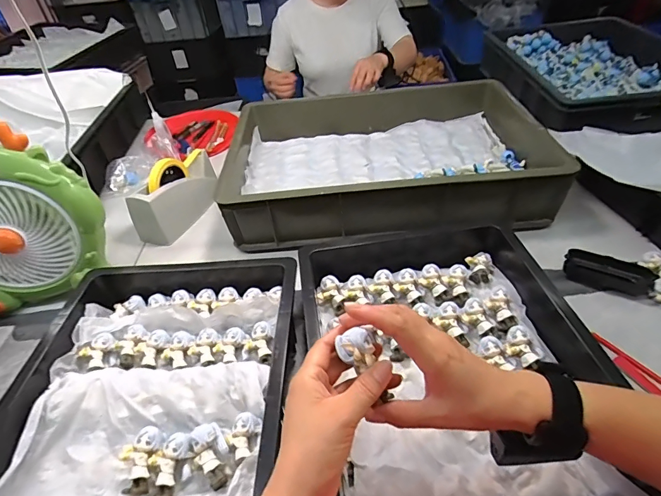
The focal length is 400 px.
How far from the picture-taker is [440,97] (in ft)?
2.906

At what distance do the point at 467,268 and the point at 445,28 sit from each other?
1635 millimetres

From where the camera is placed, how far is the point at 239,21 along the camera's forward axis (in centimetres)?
186.7

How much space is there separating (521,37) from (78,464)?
3.985 feet

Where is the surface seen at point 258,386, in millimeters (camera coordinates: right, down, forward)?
(-81, 157, 455)

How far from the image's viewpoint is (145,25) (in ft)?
6.394

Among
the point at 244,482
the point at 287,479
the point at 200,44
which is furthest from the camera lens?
the point at 200,44

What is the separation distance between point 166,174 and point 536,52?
0.882 m

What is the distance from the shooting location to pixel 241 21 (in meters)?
1.863

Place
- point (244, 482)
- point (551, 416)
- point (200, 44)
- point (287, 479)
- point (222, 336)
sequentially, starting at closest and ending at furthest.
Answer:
point (287, 479) < point (551, 416) < point (244, 482) < point (222, 336) < point (200, 44)

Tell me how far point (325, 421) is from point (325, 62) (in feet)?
3.687

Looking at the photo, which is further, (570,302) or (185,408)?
(570,302)

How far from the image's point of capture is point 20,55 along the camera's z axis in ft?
4.325

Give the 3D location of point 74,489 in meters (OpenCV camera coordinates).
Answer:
(-0.259, 0.244, 0.407)

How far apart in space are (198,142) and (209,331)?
64.5cm

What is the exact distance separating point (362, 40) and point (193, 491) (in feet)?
3.734

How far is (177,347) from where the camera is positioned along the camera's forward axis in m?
0.516

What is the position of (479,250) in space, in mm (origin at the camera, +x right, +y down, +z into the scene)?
(225, 4, 606)

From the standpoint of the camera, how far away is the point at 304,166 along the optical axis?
847 mm

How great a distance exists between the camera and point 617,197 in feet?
1.955

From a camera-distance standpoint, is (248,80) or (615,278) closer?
(615,278)

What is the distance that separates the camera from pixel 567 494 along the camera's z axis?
14.67 inches
